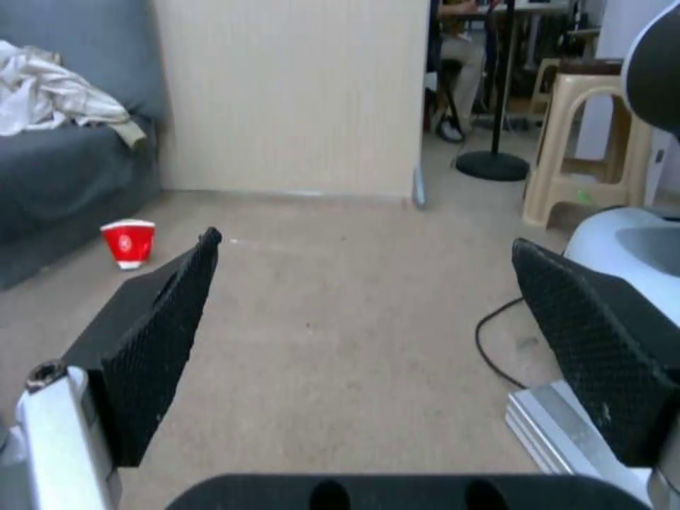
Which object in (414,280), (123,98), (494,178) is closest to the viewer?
(414,280)

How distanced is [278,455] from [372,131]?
114.6 centimetres

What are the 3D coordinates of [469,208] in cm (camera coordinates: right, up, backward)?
(54.0, 15.7, -144.0)

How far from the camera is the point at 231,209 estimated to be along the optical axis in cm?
146.8

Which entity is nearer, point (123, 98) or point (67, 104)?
point (67, 104)

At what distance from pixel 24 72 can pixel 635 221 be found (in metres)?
1.761

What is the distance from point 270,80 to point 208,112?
0.999 feet

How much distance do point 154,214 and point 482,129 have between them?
7.972 ft

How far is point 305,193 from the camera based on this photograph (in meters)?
1.590

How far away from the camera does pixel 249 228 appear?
130.6 centimetres

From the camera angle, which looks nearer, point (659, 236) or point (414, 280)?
point (659, 236)

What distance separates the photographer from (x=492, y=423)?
60.2cm

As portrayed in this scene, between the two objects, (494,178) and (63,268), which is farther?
(494,178)

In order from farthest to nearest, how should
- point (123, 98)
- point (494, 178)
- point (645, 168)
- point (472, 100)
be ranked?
1. point (472, 100)
2. point (494, 178)
3. point (123, 98)
4. point (645, 168)

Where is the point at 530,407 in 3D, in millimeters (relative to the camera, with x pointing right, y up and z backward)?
(310, -181, -560)

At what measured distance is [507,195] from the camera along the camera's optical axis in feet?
5.116

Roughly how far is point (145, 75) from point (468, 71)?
6.303 feet

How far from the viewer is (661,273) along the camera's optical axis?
1.657 feet

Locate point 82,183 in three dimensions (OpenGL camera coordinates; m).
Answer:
(-0.843, 0.185, -1.127)

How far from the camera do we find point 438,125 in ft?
8.318

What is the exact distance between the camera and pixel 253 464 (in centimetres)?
56.0

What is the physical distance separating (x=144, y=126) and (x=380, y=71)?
3.240 ft

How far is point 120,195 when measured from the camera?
4.362ft
